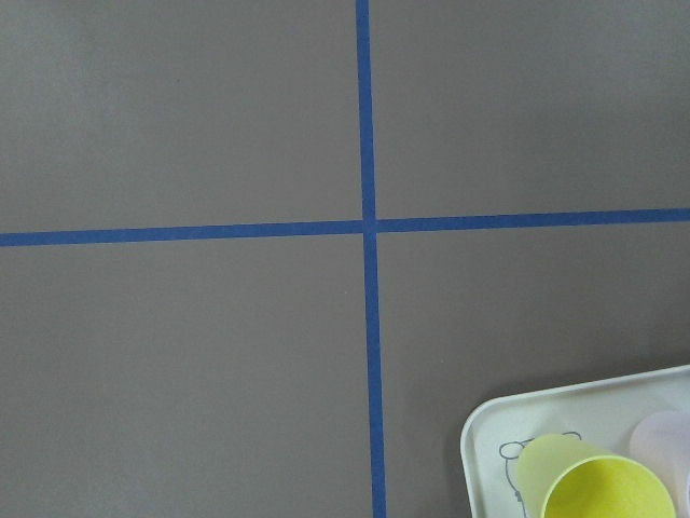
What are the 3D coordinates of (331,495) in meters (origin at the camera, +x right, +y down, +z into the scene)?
(-0.010, 0.172, 0.368)

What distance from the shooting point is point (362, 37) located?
386 mm

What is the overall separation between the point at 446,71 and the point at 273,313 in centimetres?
22.7

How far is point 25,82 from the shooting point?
0.39 meters

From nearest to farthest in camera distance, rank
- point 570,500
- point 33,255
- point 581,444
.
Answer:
point 581,444 → point 570,500 → point 33,255

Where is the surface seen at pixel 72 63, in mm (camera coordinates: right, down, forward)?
(-212, -155, 389)

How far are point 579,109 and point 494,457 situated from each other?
0.878 ft

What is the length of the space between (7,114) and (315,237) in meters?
0.26

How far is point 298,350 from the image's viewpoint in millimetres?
375

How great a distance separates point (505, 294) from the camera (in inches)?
14.73

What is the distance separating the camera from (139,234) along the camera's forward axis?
0.38m

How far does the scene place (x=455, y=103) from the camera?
15.05 inches

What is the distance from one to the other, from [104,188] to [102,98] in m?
0.07

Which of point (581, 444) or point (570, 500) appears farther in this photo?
point (570, 500)

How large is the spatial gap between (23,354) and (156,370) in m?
0.10

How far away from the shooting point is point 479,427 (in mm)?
367

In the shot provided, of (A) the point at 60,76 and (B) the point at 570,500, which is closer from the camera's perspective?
(B) the point at 570,500

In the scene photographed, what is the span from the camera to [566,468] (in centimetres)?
28.7

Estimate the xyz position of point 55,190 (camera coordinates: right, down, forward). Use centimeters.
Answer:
(-22.3, -5.5, 38.4)

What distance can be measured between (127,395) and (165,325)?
5.9 cm

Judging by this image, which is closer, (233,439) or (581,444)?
(581,444)

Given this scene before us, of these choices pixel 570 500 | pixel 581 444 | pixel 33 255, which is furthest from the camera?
pixel 33 255

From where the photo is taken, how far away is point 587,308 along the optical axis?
37.2 cm
